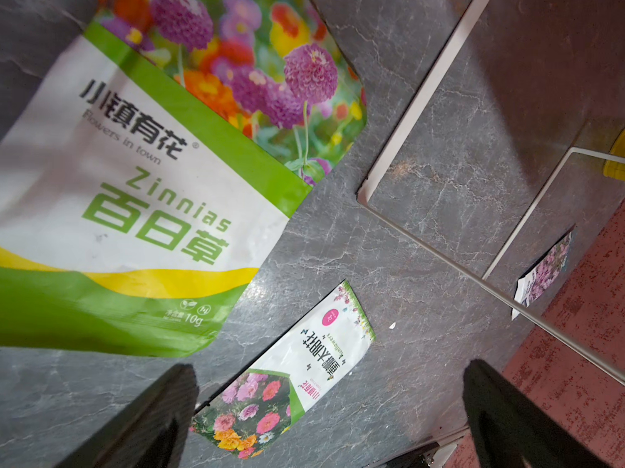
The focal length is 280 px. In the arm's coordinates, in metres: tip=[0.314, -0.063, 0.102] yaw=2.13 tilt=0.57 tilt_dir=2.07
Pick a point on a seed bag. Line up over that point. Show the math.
Seed bag: at (105, 238)
Going straight down, the gripper lands at: (248, 250)
Gap right in the picture ≈ -0.056 m
Gap up in the picture ≈ 0.027 m
Picture right, in the arm's axes = (cos(yaw), sin(yaw)) = (cos(2.13), sin(2.13)) = (-0.531, 0.848)
Picture up, in the arm's axes = (-sin(yaw), cos(yaw)) = (-0.848, -0.531)
Move = gap right × picture right + gap up × picture up = -0.056 × (-0.531, 0.848) + 0.027 × (-0.848, -0.531) = (0.007, -0.062) m
Target = tip + move = (0.314, -0.063) + (0.007, -0.062) = (0.321, -0.125) m
Length of the move = √(0.007² + (-0.062)²) = 0.062 m
Lined up to begin with (within 0.02 m)? 0.062 ≥ 0.02, so no
